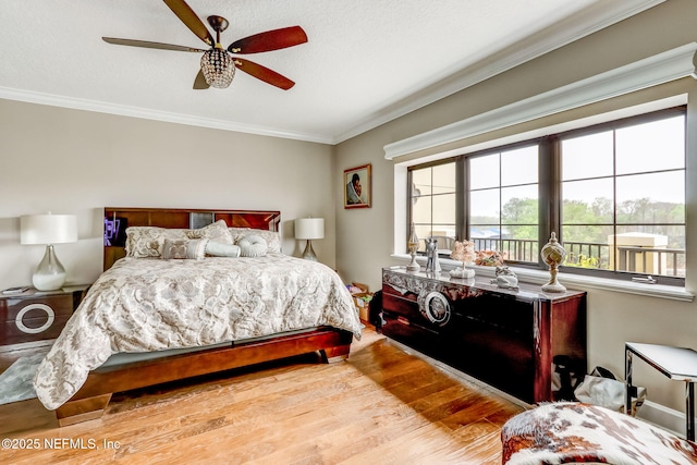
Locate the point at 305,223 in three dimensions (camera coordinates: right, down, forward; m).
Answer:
(-0.59, -0.12, 4.49)

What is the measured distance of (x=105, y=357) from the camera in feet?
6.45

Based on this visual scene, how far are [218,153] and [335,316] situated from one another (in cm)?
281

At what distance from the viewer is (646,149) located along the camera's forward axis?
207 cm

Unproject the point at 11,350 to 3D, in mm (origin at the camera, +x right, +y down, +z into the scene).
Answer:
(-3070, 1071, 2957)

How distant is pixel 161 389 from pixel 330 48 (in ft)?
9.21

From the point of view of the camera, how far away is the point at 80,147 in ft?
11.7

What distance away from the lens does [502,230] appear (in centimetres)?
291

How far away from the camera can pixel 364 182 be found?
437 centimetres

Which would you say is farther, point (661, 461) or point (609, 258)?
point (609, 258)

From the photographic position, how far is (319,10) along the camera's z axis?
6.64 ft

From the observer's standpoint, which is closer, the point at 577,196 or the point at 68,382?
the point at 68,382

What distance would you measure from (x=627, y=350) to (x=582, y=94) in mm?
1576

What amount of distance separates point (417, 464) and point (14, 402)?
8.54 feet

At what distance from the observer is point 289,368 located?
2701 millimetres

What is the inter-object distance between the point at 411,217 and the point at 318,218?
1522mm

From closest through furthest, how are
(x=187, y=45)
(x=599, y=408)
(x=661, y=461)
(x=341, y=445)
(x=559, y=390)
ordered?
(x=661, y=461) < (x=599, y=408) < (x=341, y=445) < (x=559, y=390) < (x=187, y=45)

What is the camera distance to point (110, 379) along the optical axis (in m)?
2.05

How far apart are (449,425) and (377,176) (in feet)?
9.49

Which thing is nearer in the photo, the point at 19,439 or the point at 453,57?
the point at 19,439

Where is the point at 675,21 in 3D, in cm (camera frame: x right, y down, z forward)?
(179, -116, 178)

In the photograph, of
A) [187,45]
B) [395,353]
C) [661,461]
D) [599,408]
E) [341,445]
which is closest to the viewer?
[661,461]

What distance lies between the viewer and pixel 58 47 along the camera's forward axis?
2424mm
